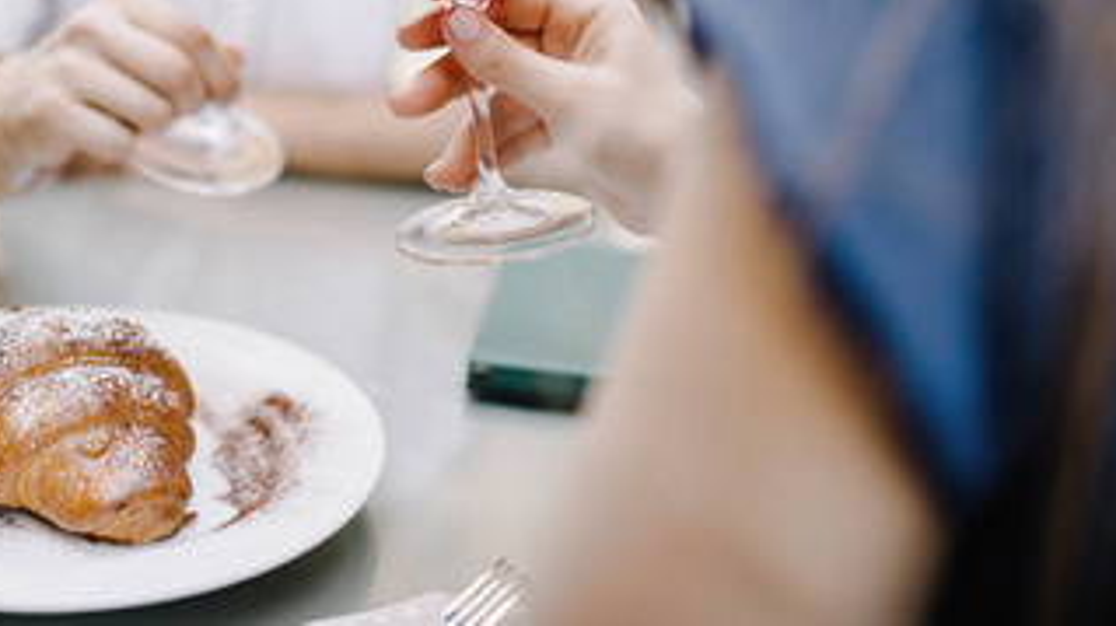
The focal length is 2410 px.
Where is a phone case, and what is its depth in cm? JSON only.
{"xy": [551, 326], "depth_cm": 107.6}
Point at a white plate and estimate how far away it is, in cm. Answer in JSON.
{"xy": [26, 540], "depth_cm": 89.8}
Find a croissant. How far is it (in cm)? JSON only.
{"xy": [61, 421], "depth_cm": 90.9}
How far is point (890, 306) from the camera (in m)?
0.61
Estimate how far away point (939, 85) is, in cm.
61.4
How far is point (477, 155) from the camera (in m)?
1.09
